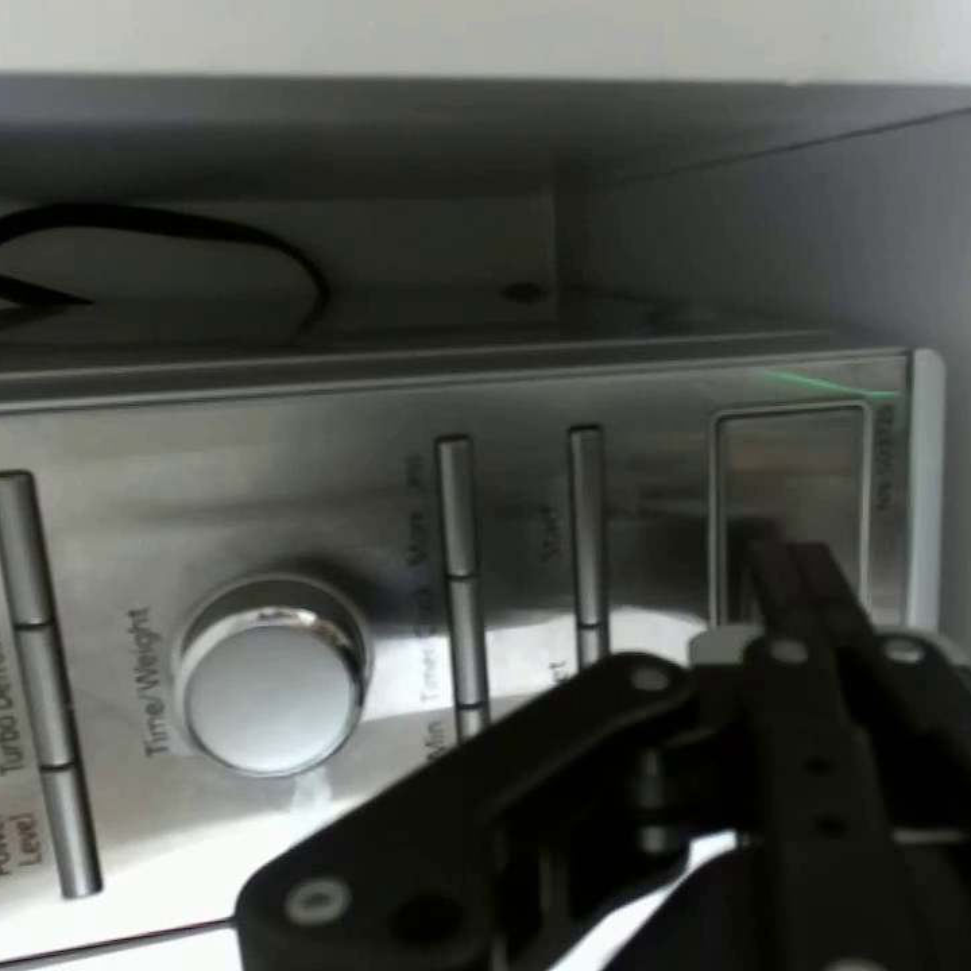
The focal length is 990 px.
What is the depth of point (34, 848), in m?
0.15
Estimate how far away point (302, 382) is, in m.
0.15
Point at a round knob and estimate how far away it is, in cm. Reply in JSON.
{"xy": [271, 658], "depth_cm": 14.1}
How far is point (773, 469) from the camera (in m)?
0.17
